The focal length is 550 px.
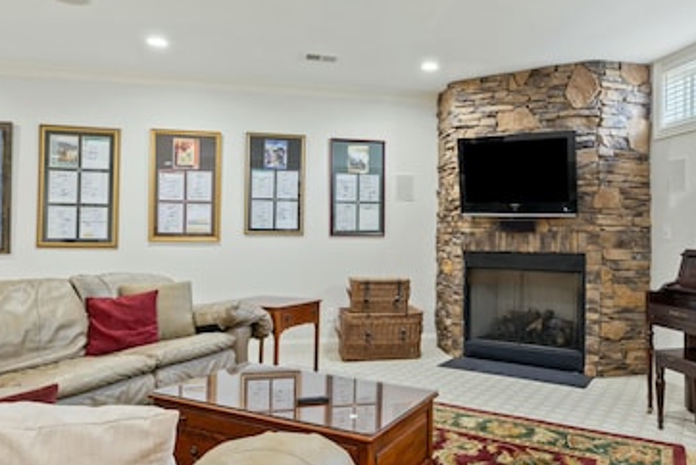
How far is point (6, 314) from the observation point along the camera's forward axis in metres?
3.26

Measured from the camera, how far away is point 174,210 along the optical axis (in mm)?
5203

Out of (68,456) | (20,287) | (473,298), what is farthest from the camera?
(473,298)

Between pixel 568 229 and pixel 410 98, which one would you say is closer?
pixel 568 229

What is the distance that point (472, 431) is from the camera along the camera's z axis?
3.06m

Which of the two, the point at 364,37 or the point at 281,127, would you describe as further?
the point at 281,127

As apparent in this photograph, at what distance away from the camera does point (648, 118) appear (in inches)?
165

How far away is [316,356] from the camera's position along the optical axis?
14.9 ft

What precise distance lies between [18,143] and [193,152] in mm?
1365

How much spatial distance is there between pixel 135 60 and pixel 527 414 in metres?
4.07

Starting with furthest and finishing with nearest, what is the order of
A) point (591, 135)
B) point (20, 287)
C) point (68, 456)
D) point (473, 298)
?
point (473, 298) > point (591, 135) > point (20, 287) > point (68, 456)

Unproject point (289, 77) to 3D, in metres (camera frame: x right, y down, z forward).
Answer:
(-0.50, -1.40, 5.10)

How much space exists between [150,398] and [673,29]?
150 inches

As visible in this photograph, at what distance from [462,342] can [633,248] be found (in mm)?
1705

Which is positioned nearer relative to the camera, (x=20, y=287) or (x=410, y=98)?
(x=20, y=287)

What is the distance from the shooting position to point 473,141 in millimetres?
4655

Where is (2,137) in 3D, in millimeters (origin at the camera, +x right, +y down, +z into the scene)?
(-2807, -789, 5004)

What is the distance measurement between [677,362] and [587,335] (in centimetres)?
140

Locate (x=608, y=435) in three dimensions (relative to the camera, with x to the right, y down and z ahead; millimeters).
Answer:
(1473, 1143, 2933)

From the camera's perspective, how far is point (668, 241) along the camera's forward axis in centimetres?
396

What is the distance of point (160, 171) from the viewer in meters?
5.20

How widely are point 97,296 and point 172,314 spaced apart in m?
0.45

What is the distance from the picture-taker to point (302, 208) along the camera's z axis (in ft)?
17.6
